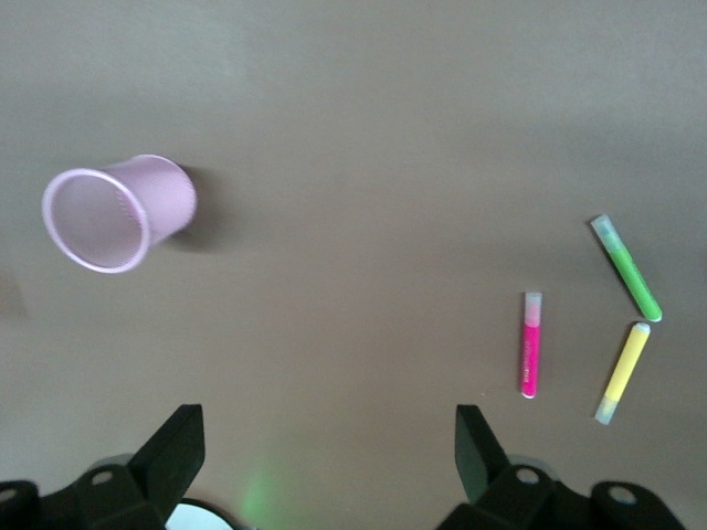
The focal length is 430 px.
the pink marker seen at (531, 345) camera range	18.2 inches.
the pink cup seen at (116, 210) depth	17.0 inches.
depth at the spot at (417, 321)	18.6 inches.
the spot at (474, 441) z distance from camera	4.9 inches.
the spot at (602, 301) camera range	17.5 inches.
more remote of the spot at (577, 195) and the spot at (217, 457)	The spot at (217, 457).
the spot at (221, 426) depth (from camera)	22.0 inches.
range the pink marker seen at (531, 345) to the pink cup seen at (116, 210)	18.0 inches.
